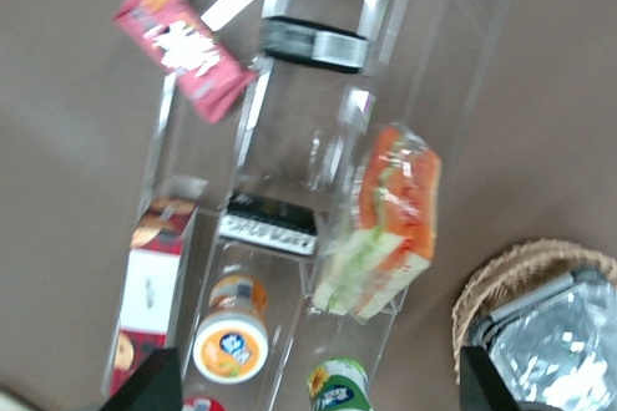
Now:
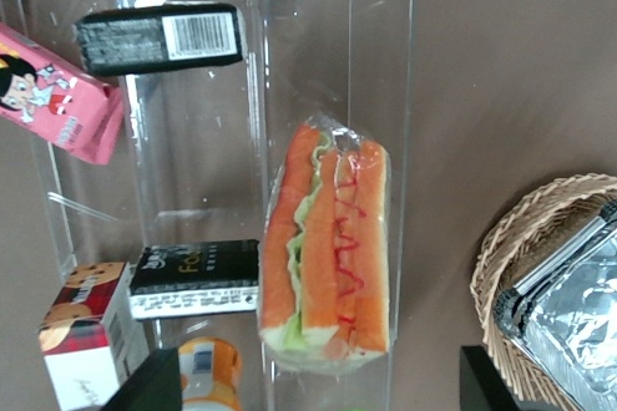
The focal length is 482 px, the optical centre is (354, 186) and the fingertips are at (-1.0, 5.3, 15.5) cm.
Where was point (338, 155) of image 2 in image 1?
[409, 150]
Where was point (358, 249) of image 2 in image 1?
[418, 205]
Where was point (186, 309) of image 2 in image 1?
[258, 238]
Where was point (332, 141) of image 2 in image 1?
[405, 141]
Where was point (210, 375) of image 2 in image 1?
[249, 300]
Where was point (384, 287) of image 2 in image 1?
[432, 228]
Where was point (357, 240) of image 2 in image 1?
[417, 201]
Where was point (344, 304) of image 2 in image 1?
[408, 230]
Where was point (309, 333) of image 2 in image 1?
[384, 239]
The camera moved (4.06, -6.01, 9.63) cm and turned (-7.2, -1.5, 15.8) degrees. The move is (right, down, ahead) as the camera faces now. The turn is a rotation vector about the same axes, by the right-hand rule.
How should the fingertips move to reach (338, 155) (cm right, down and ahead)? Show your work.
Same point in image 1: (409, 150)
Lens distortion: small
Without the rotation = (409, 150) rotated by (7.2, 1.5, -15.8) degrees = (402, 73)
Parallax in y = 73 − 155 = -82 px
Pixels from centre = 73 − 186 = -113 px
Depth = (focal length × move down − pixels from centre × move ahead) ÷ parallax = (482 × (-6.01) − (-113) × 9.63) ÷ (-82) = (-2896.82 − (-1088.19)) ÷ (-82) = -1808.63 ÷ (-82) = 22.1 cm
Right of the camera = (x − centre x) × depth ÷ focal length = (338 − 354) × 22.1 ÷ 482 = -0.7 cm
Down from the camera = (y − centre y) × depth ÷ focal length = (155 − 186) × 22.1 ÷ 482 = -1.4 cm
From the fingertips = (right, down, depth) − fingertips = (-0.7, -1.4, 22.1) − (-1.0, 5.3, 15.5) = (0.3, -6.7, 6.6) cm
Is that point where the fingertips would close? no
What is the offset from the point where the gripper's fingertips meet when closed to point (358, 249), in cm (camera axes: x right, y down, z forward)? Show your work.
Same point in image 1: (418, 205)
Lens distortion: small
Without the rotation = (418, 205) rotated by (7.2, 1.5, -15.8) degrees = (426, 125)
Parallax in y = 125 − 249 = -124 px
Pixels from centre = 125 − 186 = -61 px
Depth = (focal length × move down − pixels from centre × move ahead) ÷ parallax = (482 × (-6.01) − (-61) × 9.63) ÷ (-124) = (-2896.82 − (-587.43)) ÷ (-124) = -2309.39 ÷ (-124) = 18.6 cm
Right of the camera = (x − centre x) × depth ÷ focal length = (358 − 354) × 18.6 ÷ 482 = 0.2 cm
Down from the camera = (y − centre y) × depth ÷ focal length = (249 − 186) × 18.6 ÷ 482 = 2.4 cm
From the fingertips = (right, down, depth) − fingertips = (0.2, 2.4, 18.6) − (-1.0, 5.3, 15.5) = (1.2, -2.9, 3.1) cm
Is that point where the fingertips would close? no
